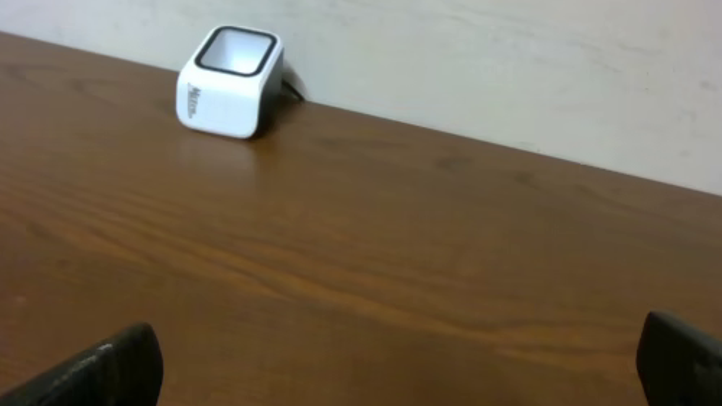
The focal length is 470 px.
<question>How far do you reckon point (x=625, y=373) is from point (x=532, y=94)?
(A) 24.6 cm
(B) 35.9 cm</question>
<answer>(B)</answer>
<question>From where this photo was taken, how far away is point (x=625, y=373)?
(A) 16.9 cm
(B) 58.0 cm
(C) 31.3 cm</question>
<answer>(C)</answer>
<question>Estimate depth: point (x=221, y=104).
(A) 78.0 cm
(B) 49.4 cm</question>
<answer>(B)</answer>
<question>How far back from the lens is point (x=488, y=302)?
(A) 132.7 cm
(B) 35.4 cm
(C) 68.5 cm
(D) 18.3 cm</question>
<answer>(B)</answer>
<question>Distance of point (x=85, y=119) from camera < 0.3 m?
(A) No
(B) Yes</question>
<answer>(A)</answer>
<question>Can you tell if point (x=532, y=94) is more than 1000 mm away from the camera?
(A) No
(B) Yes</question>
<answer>(A)</answer>
